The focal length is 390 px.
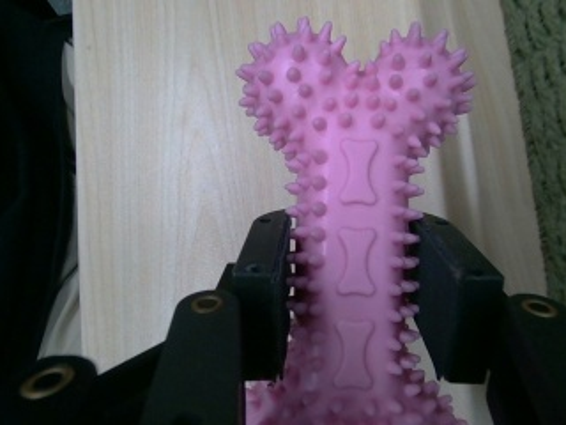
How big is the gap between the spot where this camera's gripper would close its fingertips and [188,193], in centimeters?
11.6

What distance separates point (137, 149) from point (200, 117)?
3.8 centimetres

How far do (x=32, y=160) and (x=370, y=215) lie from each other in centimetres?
29.5

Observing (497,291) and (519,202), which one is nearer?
(497,291)

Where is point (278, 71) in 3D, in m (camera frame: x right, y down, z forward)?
(-0.001, -0.029, 0.080)

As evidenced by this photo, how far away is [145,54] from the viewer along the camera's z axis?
0.221 meters

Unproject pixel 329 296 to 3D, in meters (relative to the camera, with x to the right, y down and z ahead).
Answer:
(0.009, 0.016, 0.073)

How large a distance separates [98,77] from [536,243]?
9.77 inches

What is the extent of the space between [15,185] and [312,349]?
286mm

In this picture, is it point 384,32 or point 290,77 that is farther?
point 384,32

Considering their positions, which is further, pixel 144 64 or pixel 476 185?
pixel 144 64

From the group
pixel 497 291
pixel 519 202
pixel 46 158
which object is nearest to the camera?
pixel 497 291

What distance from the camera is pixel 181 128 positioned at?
0.212 metres

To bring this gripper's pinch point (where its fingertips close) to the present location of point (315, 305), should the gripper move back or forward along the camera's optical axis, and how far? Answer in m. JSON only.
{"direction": "back", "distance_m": 0.038}

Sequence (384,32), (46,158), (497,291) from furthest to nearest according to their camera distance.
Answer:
(46,158) > (384,32) > (497,291)

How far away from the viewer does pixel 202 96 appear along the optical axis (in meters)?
0.213

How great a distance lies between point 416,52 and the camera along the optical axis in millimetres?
75

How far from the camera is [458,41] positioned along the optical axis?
197mm

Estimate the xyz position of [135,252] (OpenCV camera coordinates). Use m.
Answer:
(-0.076, 0.021, 0.205)

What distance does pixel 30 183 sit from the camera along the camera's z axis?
0.285m

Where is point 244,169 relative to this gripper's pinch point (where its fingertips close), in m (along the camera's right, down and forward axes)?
(-0.037, -0.029, 0.092)

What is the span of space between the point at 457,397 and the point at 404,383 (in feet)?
0.430

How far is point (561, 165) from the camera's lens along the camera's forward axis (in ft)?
0.520

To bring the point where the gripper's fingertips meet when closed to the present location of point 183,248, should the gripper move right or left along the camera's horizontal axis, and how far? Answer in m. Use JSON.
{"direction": "left", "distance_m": 0.068}

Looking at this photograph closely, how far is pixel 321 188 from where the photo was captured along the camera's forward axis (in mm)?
76

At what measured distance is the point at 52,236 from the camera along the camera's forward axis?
293 mm
